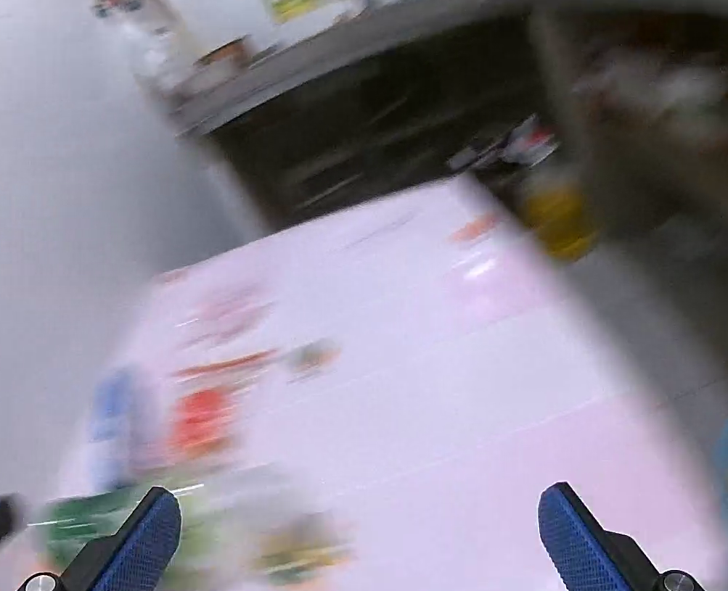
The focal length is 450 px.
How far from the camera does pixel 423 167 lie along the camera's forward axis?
156.4cm

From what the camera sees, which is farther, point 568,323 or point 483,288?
point 483,288

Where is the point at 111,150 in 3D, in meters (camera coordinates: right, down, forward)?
(-0.548, -0.343, 0.843)

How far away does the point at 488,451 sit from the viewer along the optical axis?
0.782ft

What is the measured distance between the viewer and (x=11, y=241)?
1.698 ft

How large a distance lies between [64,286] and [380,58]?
1029mm

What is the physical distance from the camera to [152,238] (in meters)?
0.92

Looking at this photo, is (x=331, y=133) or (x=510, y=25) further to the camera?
(x=331, y=133)

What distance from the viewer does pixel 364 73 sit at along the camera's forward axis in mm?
1215

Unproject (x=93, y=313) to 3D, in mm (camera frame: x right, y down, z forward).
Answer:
(-459, 14, 664)

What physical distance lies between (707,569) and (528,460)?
11.8 cm

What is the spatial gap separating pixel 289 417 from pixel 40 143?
710 mm

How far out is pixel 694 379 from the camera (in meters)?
0.68

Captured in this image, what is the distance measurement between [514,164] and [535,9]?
0.47 meters

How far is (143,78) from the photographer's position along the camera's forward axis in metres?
1.03

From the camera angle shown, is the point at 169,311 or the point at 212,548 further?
the point at 169,311

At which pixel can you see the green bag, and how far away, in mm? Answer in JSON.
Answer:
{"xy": [96, 523], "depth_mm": 232}

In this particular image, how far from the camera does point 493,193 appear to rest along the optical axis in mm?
1237
